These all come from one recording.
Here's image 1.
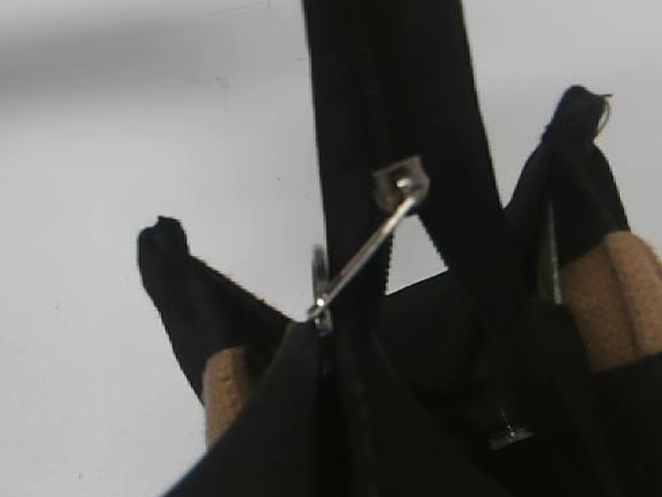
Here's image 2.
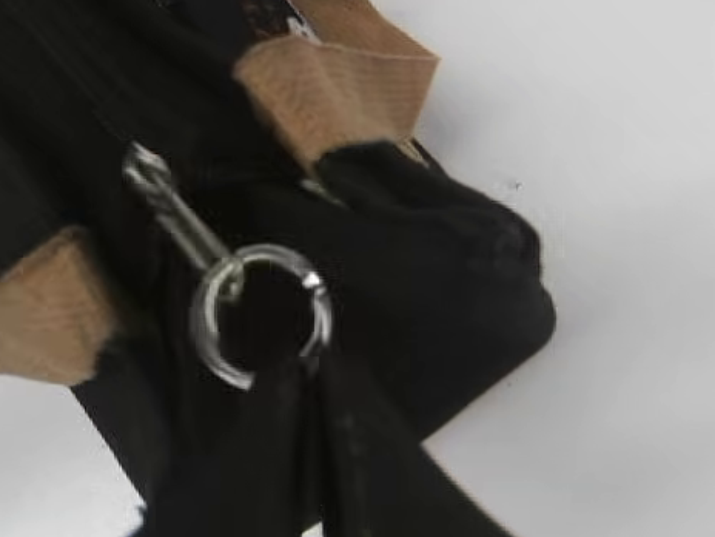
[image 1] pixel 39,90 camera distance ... 41.5 cm
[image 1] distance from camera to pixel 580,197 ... 13.7 cm
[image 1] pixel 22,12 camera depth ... 44.1 cm
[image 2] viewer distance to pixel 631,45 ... 32.9 cm
